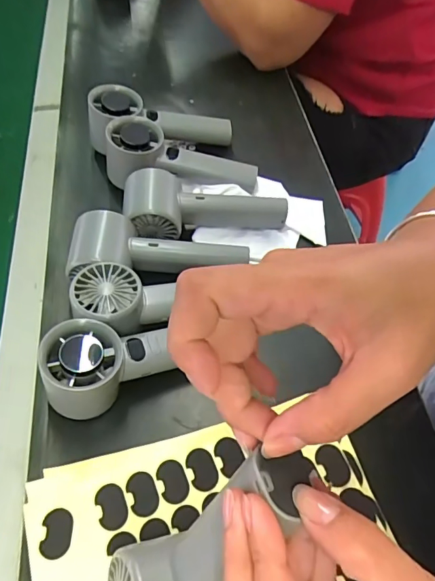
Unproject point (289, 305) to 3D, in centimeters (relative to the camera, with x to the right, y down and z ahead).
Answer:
(2.5, 0.5, 15.9)

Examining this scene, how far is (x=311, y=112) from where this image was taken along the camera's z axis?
732 mm

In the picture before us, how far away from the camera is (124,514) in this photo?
12.16 inches

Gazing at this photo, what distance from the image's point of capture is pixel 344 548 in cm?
15.5

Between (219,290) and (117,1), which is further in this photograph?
(117,1)

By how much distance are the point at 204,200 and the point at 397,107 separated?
536 millimetres

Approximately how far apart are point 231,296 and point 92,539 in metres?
0.232

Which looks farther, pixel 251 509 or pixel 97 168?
pixel 97 168

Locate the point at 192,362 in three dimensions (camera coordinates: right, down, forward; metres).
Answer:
(-0.009, 0.025, 0.157)

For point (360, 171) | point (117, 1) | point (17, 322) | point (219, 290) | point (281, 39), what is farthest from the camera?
point (360, 171)

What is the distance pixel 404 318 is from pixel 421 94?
75.8 centimetres

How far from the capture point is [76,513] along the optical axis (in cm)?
30.6

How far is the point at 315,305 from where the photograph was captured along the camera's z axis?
0.159 metres

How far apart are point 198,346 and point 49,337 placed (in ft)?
0.661

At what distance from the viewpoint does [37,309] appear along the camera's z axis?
1.318 ft

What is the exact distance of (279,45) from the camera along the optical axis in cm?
61.5

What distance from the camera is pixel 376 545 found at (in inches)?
6.12

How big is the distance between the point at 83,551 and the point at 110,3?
2.417 ft

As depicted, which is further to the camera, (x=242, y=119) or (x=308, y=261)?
(x=242, y=119)

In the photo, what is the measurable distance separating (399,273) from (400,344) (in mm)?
28

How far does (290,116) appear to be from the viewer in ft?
1.812

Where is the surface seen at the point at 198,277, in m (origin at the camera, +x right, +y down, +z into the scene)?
(-0.007, -0.004, 0.154)

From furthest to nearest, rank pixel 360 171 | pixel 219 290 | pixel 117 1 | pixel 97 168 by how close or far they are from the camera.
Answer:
pixel 360 171, pixel 117 1, pixel 97 168, pixel 219 290
